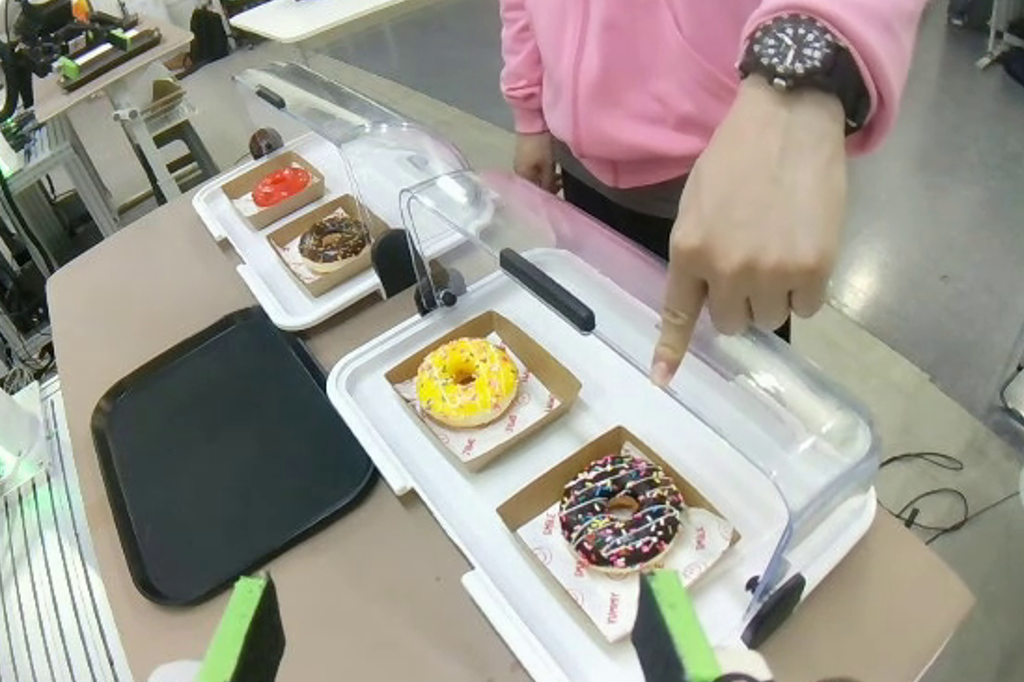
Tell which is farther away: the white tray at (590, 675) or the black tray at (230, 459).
The black tray is farther.
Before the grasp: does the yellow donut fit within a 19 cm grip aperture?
yes
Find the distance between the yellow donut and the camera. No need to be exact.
Estimated at 60 cm.
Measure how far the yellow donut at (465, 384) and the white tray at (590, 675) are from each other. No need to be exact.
The distance is about 28 cm.
